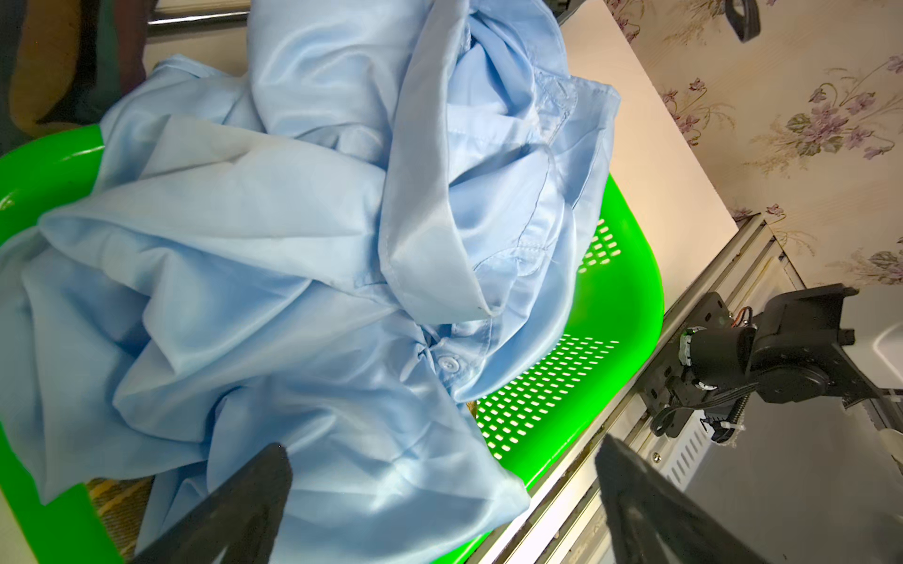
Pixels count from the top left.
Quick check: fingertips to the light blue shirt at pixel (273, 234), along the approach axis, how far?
Approximately 64 millimeters.
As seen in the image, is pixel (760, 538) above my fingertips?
No.
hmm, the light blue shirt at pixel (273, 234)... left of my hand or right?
Left.
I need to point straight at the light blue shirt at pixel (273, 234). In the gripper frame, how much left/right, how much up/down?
Left: 72 millimeters, then up: 43 millimeters.
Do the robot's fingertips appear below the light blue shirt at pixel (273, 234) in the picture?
Yes.
